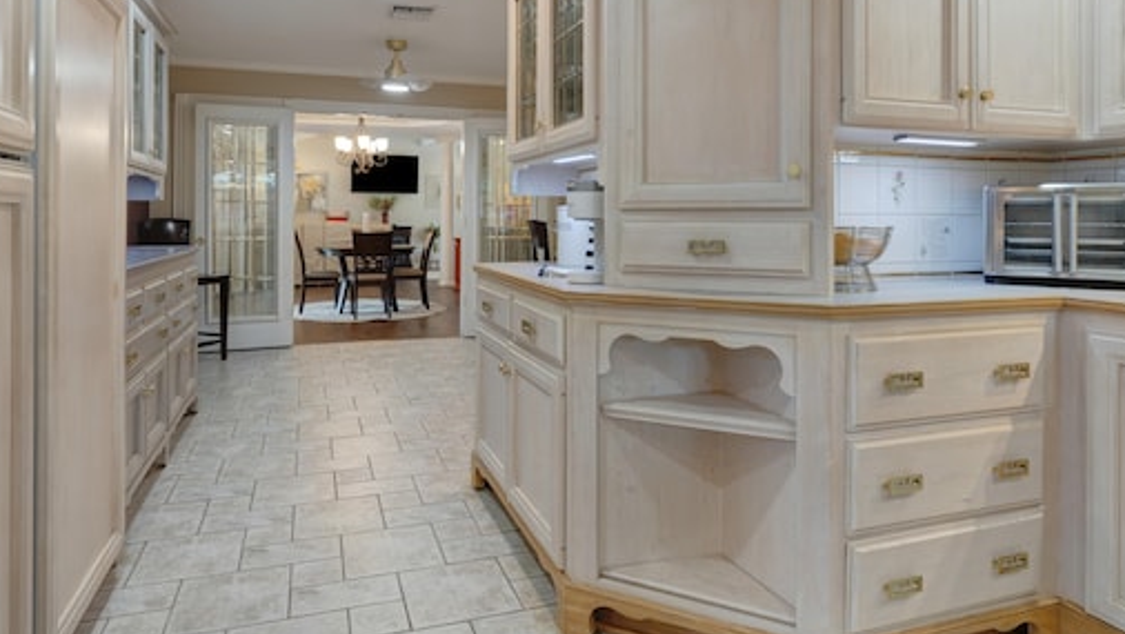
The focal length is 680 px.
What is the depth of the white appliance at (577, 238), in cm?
218.8
